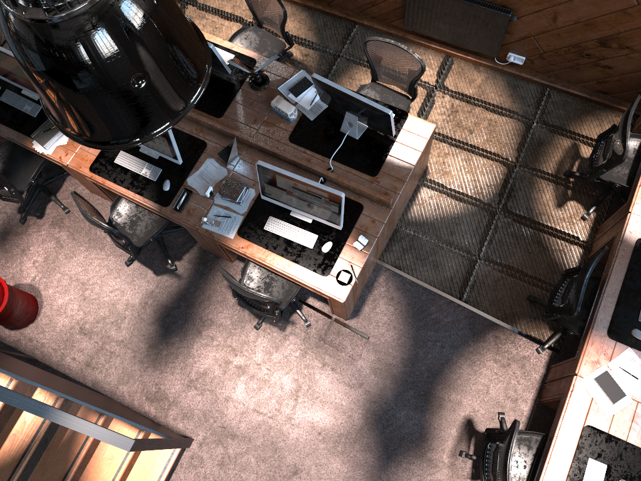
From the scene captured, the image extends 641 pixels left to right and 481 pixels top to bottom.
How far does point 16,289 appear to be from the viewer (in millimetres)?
5025

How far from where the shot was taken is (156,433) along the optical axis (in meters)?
4.40

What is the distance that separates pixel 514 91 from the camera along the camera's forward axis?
221 inches

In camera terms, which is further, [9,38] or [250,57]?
[250,57]

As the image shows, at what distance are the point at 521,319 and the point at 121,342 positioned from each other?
3.60 metres

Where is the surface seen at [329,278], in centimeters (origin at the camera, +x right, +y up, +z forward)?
(7, -30, 436)

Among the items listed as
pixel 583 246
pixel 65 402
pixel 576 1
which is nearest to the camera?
pixel 65 402

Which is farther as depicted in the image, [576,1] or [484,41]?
[484,41]

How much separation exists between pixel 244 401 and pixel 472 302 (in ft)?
7.18

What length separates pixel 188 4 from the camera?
20.8 ft

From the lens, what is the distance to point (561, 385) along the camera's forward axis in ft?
13.8

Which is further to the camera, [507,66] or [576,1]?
[507,66]

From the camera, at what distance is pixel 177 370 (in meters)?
4.95

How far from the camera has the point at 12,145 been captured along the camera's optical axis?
5337 millimetres

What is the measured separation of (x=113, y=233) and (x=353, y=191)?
6.80 ft

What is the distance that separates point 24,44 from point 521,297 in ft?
15.0

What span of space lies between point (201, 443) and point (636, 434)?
3338mm

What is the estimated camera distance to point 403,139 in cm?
471

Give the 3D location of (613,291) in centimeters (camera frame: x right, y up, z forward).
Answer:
(219, -38, 415)

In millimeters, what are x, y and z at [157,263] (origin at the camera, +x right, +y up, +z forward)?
(-1558, -218, 5303)

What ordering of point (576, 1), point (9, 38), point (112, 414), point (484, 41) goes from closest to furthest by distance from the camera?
point (9, 38)
point (112, 414)
point (576, 1)
point (484, 41)

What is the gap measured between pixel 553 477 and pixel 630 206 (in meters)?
2.15

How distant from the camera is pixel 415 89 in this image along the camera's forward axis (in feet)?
16.4
